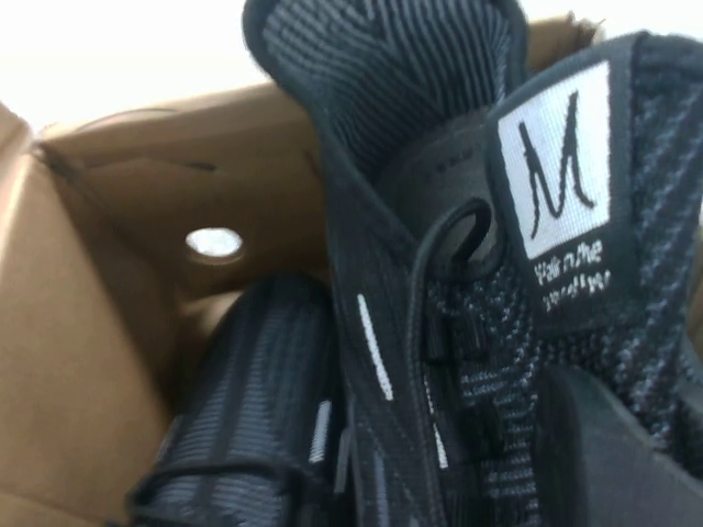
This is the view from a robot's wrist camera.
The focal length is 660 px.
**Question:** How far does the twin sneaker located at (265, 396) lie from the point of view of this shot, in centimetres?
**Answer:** 24.6 cm

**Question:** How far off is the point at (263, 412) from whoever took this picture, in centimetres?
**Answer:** 24.2 cm

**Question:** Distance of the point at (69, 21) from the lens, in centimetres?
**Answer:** 55.9 cm

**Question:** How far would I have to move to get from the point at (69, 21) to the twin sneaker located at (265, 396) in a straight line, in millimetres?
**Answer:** 453 mm

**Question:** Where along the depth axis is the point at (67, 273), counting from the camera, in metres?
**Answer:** 0.252 m

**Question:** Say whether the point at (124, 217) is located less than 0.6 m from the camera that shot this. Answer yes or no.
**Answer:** yes

